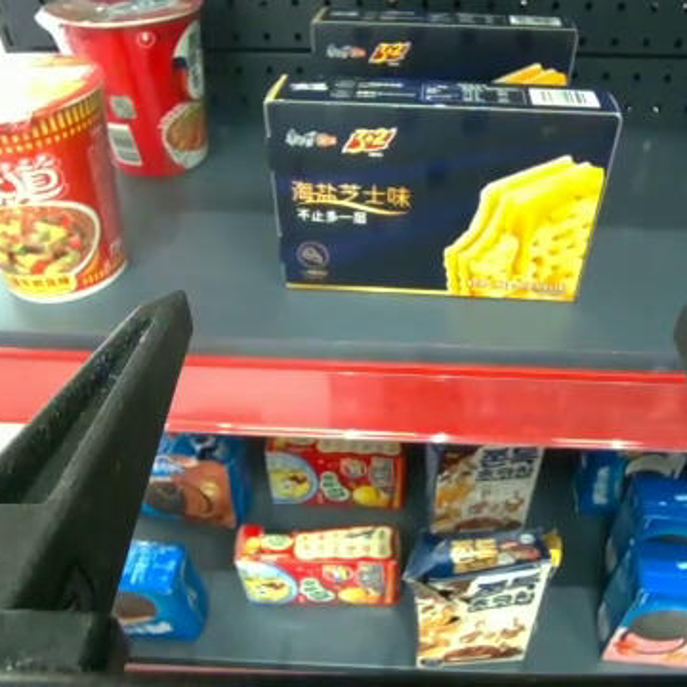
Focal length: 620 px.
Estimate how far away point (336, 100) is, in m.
0.258
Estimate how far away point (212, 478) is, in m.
0.602
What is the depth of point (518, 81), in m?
0.353
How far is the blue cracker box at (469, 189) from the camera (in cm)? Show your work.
Real span: about 14.7 cm
Edge pixels: (271, 179), (602, 197)
Span in pixels = sqrt((602 - 271)^2 + (197 - 179)^2) = 331 px
Distance = focal length * real span / span in pixels = 620 * 14.7 / 331 = 27.5 cm
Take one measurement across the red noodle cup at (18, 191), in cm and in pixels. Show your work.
Real span: about 11.7 cm
Edge pixels: (0, 59), (33, 301)
Span in pixels = sqrt((33 - 0)^2 + (301 - 59)^2) = 244 px
